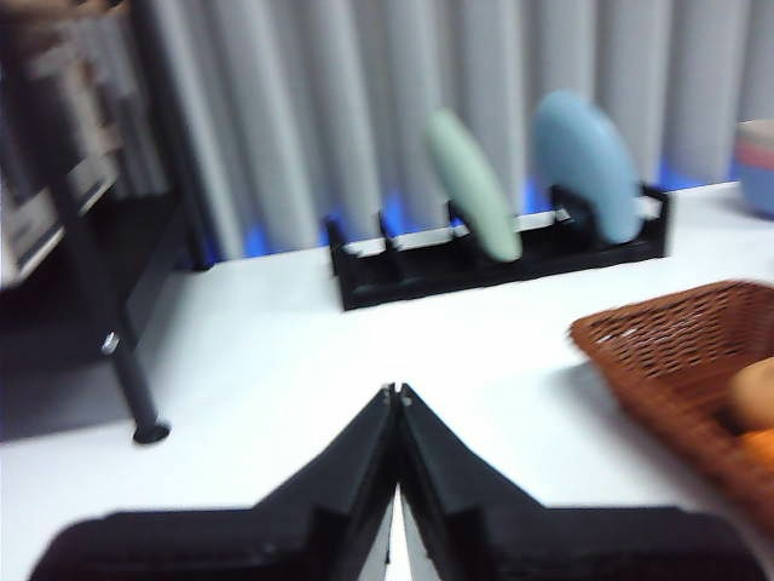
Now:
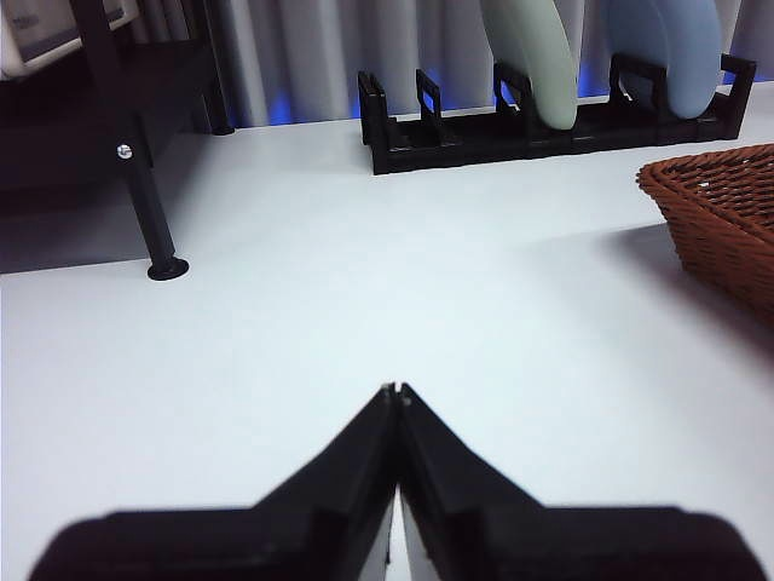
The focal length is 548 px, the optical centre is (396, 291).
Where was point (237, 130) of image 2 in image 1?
[216, 264]
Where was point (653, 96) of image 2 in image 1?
[587, 223]
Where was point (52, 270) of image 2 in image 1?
[41, 440]
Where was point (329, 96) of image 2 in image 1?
[299, 225]
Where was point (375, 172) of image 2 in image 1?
[344, 307]
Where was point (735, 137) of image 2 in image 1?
[668, 254]
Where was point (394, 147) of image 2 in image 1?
[360, 284]
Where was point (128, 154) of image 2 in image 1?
[113, 347]
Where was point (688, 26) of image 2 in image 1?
[610, 172]
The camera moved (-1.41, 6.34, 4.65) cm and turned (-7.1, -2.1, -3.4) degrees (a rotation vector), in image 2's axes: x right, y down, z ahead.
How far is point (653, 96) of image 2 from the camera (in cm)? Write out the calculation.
Same point in image 1: (587, 223)
Lens distortion: small
Without the rotation = (587, 223) rotated by (7.1, 2.1, 3.4) degrees = (620, 164)
Disparity in y = 164 − 96 = 68 px
Pixels from centre = 164 − 291 = -127 px
Depth = (focal length × move down − pixels from centre × move ahead) / disparity = (548 × 6.34 − (-127) × 4.65) / 68 = (3474.32 − (-590.55)) / 68 = 4064.87 / 68 = 59.8 cm
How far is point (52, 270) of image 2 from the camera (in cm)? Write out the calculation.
Same point in image 1: (41, 440)
Lens distortion: small
Without the rotation = (41, 440) rotated by (7.1, 2.1, 3.4) degrees = (71, 347)
Disparity in y = 347 − 270 = 77 px
Pixels from centre = 347 − 291 = 56 px
Depth = (focal length × move down − pixels from centre × move ahead) / disparity = (548 × 6.34 − 56 × 4.65) / 77 = (3474.32 − 260.4) / 77 = 3213.92 / 77 = 41.7 cm
